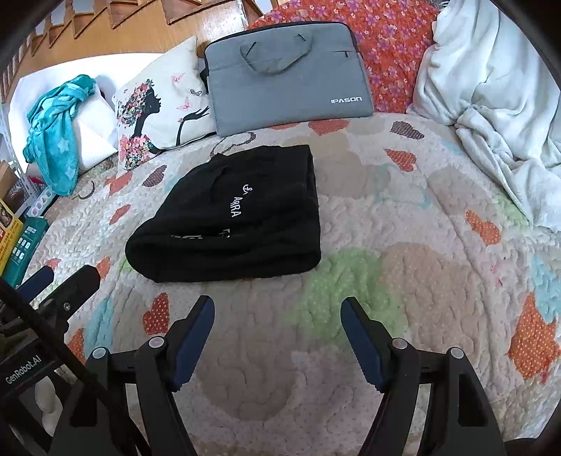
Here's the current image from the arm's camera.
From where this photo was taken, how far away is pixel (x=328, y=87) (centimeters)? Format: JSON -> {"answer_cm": 38.4}
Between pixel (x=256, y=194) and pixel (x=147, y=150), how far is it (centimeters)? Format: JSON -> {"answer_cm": 49.0}
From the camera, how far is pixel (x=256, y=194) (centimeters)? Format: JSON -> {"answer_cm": 19.6}
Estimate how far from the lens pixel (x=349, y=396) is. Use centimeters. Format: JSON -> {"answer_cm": 10.4}
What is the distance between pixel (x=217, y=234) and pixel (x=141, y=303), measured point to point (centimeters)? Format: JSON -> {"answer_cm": 12.2}
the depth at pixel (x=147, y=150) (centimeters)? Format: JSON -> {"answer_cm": 47.8}
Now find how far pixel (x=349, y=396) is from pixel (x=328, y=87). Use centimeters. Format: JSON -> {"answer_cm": 52.8}
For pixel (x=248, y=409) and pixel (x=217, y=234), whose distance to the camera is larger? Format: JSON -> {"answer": "pixel (x=217, y=234)"}
